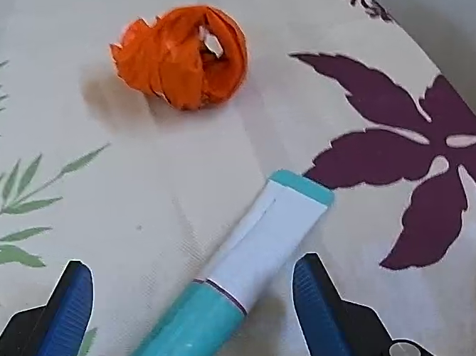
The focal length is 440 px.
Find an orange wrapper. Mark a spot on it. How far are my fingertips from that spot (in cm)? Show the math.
Where the fingertips would meet: pixel (191, 274), depth ≈ 13.1 cm
Orange wrapper: pixel (168, 60), depth ≈ 16.1 cm
Forward = object depth − fingertip depth = 16.1 − 13.1 = 3.0 cm
Right of the fingertips ≈ -0.9 cm
Down from the fingertips ≈ -7.2 cm
Total distance = √(forward² + right² + down²) = √(3.0² + (-0.9)² + (-7.2)²) = 7.9 cm
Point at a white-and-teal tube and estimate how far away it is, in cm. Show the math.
Location: (219, 298)
Opposite edges: (209, 261), (257, 298)
Size in the image = √((257 − 209)² + (298 − 261)²) = 61 px
Actual size ≈ 1.8 cm
Distance = focal length × actual size / size in the image = 440 × 1.8 / 61 = 13.0 cm
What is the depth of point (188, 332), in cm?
11.1
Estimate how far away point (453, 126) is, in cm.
17.0
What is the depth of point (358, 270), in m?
0.132
